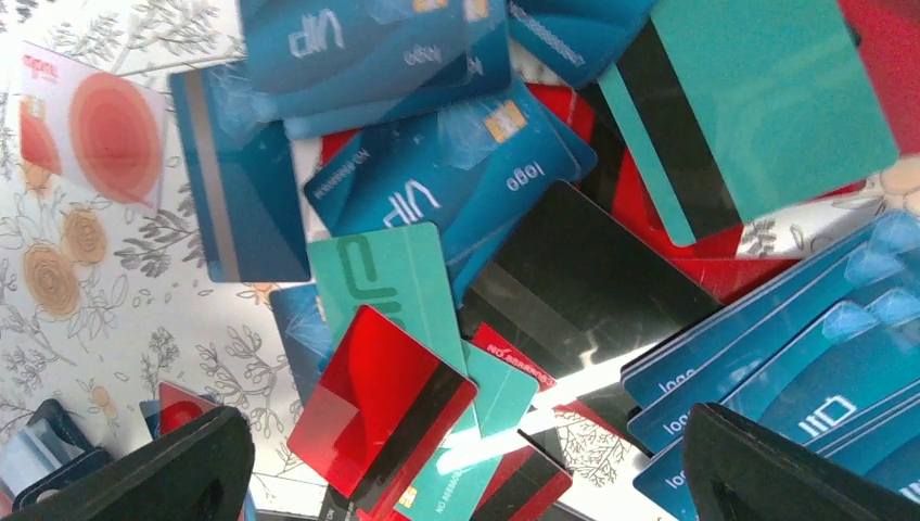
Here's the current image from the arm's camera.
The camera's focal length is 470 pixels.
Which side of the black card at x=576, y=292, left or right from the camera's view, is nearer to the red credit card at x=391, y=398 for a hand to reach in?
Left
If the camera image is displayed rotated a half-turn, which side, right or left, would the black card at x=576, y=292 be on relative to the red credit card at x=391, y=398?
Left
